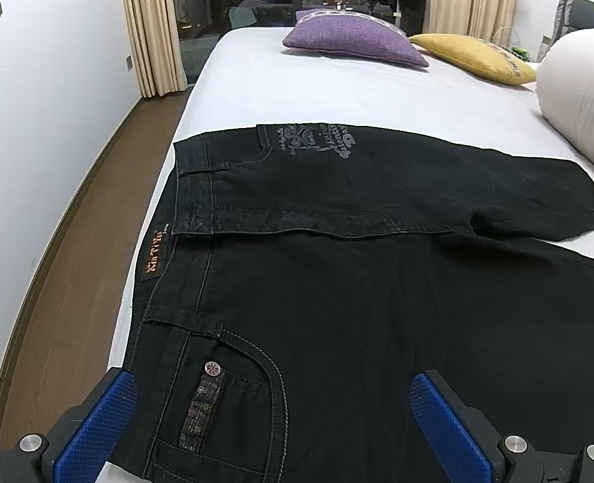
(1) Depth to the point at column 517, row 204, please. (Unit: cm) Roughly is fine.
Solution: I'd say 34 cm.
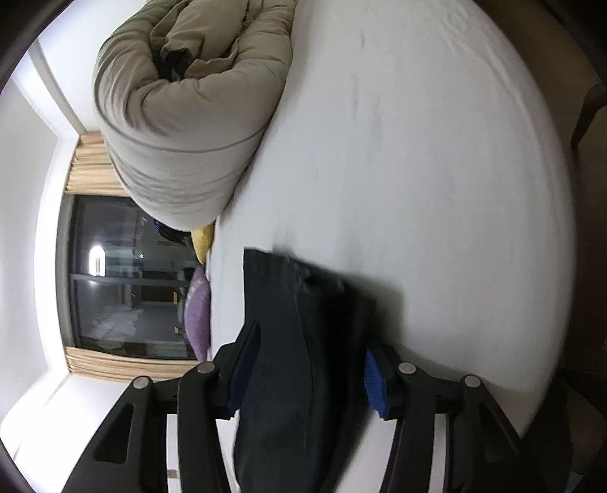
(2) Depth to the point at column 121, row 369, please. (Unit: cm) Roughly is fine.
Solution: I'd say 153 cm.
